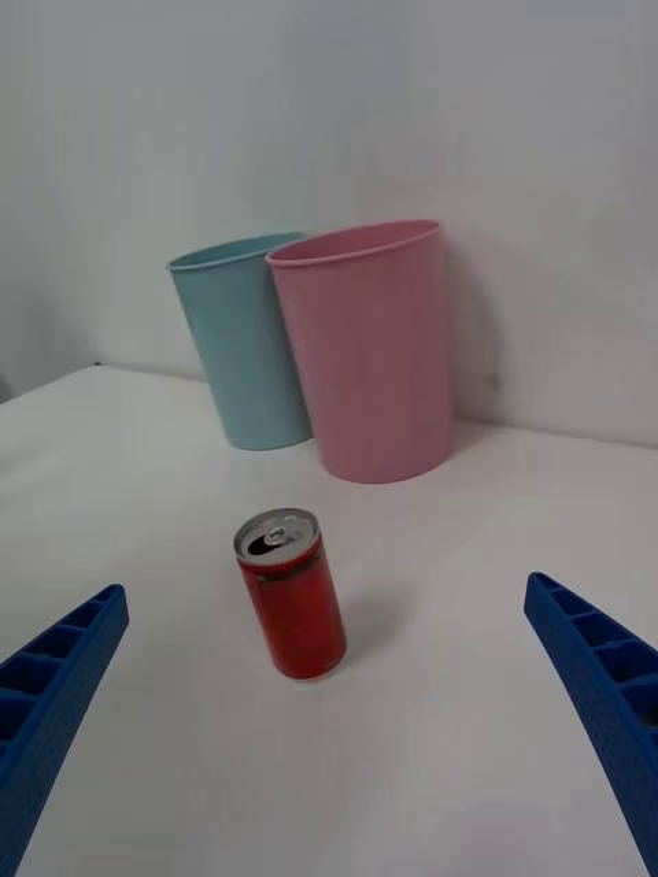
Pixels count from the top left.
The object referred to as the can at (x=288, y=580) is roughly 11 cm long.
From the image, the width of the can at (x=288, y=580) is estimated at 5 cm.
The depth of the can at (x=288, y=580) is 31 cm.
